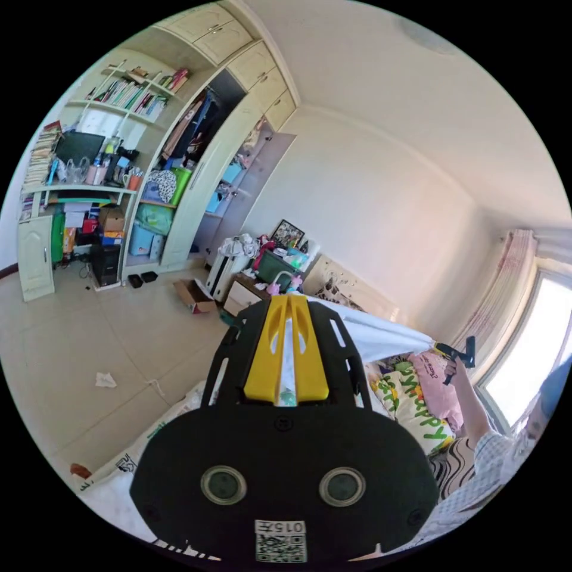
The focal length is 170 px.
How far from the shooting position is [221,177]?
1.496 m

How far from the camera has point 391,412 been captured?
34.99 inches

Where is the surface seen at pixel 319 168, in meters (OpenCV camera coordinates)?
(0.340, -1.380, 1.577)

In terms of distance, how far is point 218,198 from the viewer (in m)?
1.823

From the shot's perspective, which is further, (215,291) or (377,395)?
(215,291)

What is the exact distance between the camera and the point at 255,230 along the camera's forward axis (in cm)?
194.5

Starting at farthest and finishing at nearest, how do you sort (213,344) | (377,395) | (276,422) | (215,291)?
(215,291), (213,344), (377,395), (276,422)

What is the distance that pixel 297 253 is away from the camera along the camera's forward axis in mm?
1592

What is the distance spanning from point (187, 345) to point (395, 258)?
213.1cm

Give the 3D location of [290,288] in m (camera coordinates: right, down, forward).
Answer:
(0.014, -0.025, 1.539)

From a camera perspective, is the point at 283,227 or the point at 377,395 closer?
the point at 377,395

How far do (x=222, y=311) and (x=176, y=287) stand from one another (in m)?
0.524

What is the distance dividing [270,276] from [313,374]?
5.106 ft

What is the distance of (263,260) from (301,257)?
14.39 inches

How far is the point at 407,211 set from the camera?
1426 mm

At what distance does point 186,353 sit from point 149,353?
27.7 cm

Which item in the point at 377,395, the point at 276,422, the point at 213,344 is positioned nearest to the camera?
the point at 276,422

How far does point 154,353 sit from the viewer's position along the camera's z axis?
87.8 centimetres

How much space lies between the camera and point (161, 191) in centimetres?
106.6

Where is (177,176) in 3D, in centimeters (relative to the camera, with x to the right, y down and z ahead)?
(-104.5, -107.2, 113.6)

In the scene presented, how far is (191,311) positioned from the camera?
1420 mm

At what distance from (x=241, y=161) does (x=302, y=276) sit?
161.5 centimetres

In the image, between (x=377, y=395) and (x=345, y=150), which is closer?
(x=377, y=395)
